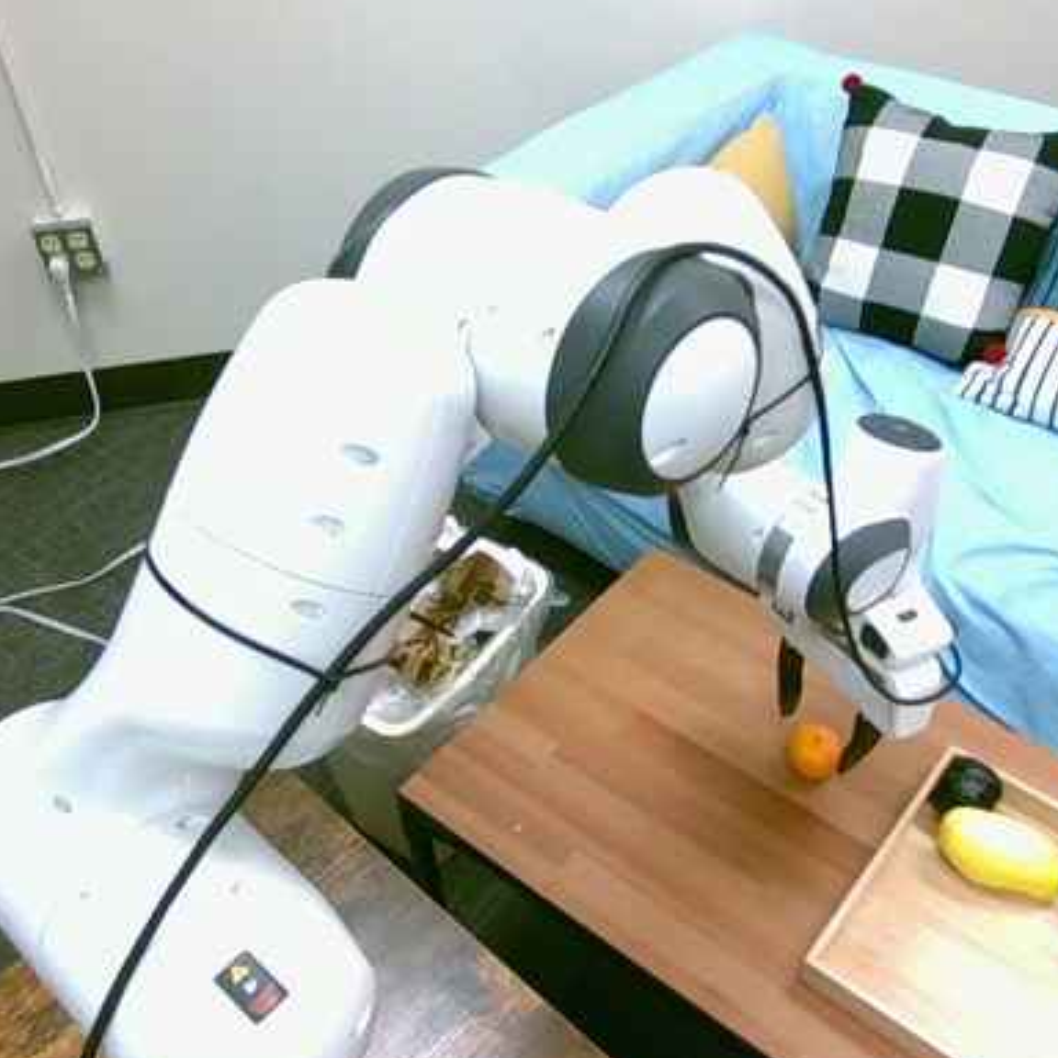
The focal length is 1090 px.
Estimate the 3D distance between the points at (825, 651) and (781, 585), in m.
0.187
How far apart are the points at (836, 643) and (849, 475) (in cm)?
19.9
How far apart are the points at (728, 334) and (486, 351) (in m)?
0.102
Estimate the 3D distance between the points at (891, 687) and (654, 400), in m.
0.534
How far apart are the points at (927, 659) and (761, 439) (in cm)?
36.9
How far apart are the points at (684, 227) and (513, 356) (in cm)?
12.9
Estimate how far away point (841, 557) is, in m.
0.780
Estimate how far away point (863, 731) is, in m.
0.964
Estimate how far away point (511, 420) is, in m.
0.476
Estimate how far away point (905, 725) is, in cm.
90.8
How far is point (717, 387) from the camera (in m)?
0.443
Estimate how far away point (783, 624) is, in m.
1.021
